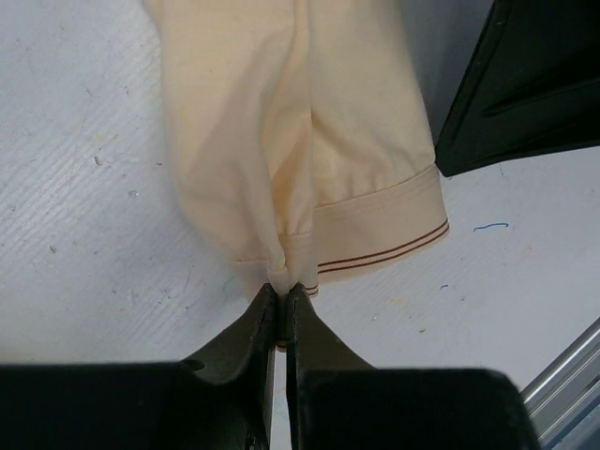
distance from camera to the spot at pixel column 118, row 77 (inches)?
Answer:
5.6 inches
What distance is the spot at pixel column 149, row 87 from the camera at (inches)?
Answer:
5.7 inches
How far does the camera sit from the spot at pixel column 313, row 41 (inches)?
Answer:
5.8 inches
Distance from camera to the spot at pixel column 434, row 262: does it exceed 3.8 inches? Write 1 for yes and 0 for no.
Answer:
1
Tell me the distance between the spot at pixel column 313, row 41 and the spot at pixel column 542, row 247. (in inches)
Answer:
7.4 inches
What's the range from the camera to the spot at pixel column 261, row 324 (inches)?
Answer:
3.9 inches
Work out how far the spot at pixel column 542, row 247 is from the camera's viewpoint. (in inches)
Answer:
9.0 inches
